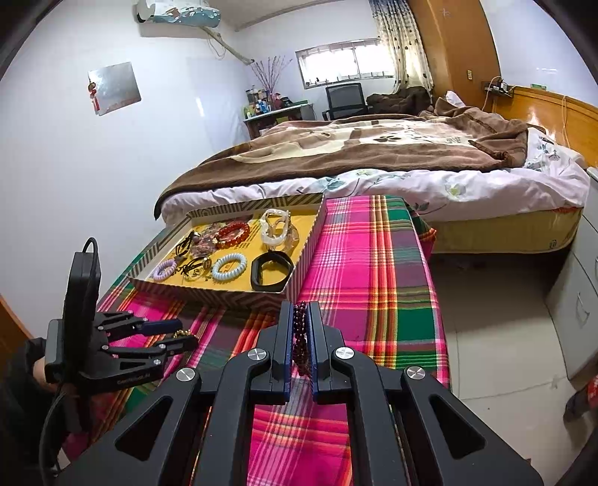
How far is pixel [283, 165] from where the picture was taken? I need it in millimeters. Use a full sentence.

The distance from the camera to pixel [283, 165] is 869 millimeters.

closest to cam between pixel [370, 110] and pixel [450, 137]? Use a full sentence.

Weighing pixel [370, 110] against pixel [450, 137] for camera distance, the nearer is pixel [450, 137].

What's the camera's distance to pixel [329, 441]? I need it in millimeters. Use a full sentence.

The camera sees pixel [329, 441] at a depth of 127 millimeters.

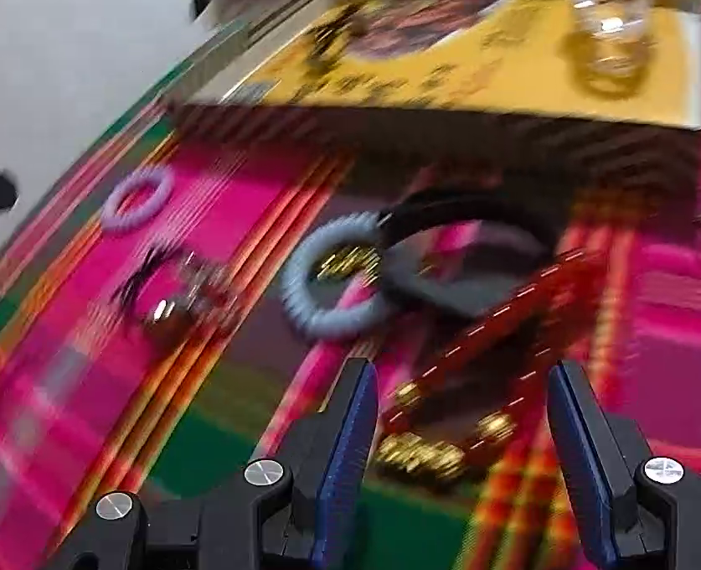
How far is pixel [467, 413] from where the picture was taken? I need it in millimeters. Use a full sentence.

The distance from the camera to pixel [467, 413] is 154 millimeters.

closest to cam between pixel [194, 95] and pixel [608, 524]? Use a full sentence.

Weighing pixel [194, 95] against pixel [608, 524] for camera distance, the nearer is pixel [608, 524].

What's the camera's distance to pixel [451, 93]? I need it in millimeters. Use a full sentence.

The camera sees pixel [451, 93] at a depth of 266 millimeters.

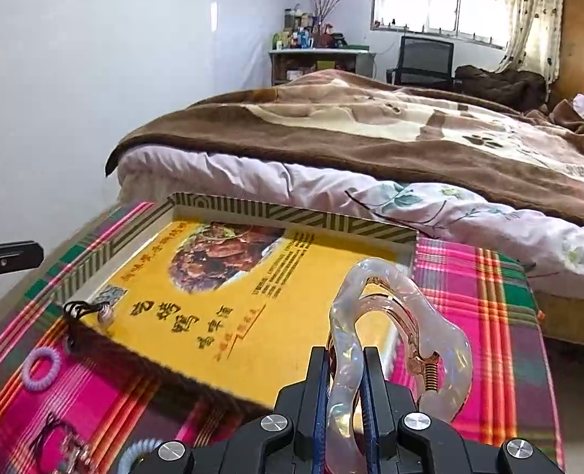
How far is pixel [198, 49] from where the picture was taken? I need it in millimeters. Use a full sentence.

The distance from the camera to pixel [198, 49] is 1749 millimeters.

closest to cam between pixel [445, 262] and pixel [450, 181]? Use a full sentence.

Weighing pixel [445, 262] against pixel [450, 181] for camera distance, the nearer is pixel [445, 262].

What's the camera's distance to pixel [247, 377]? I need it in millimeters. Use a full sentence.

The camera sees pixel [247, 377] at a depth of 235 millimeters.

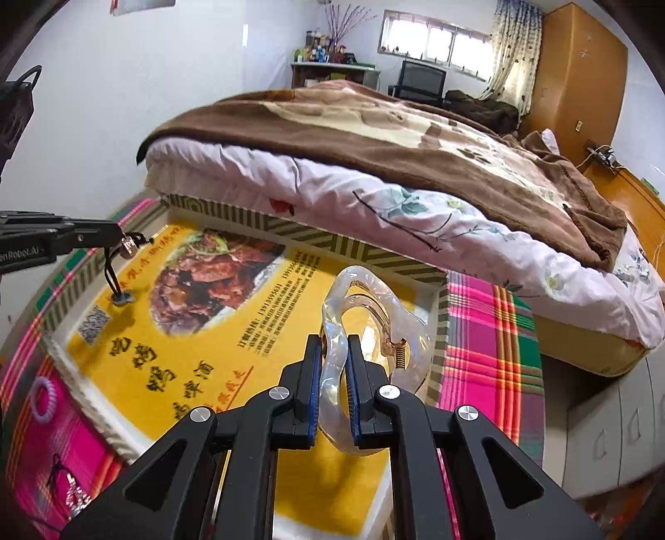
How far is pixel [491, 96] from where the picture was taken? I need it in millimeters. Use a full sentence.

The distance from the camera to pixel [491, 96] is 1546 millimeters.

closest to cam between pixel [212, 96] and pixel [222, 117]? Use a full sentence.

Weighing pixel [212, 96] against pixel [222, 117] for camera distance, the nearer is pixel [222, 117].

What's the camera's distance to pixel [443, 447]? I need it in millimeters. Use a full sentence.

The camera sees pixel [443, 447] at a depth of 62 millimeters.

